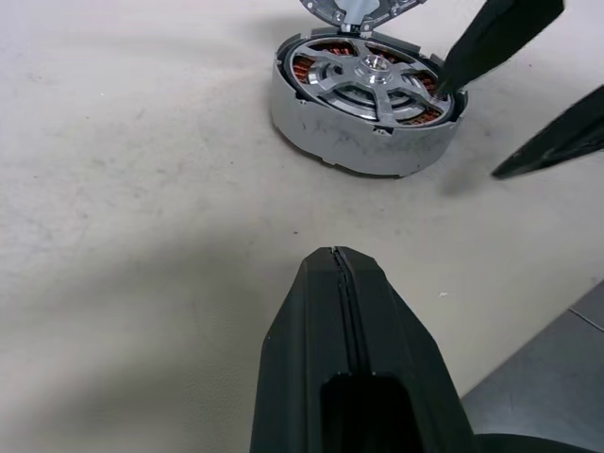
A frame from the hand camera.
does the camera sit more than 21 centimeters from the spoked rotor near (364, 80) No.
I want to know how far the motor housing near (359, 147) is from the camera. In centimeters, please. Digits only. 14.9
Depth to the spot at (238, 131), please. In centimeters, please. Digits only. 16.5
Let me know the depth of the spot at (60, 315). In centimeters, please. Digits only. 10.2
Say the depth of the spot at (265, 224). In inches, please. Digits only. 5.3
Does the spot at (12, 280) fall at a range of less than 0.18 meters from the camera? Yes.
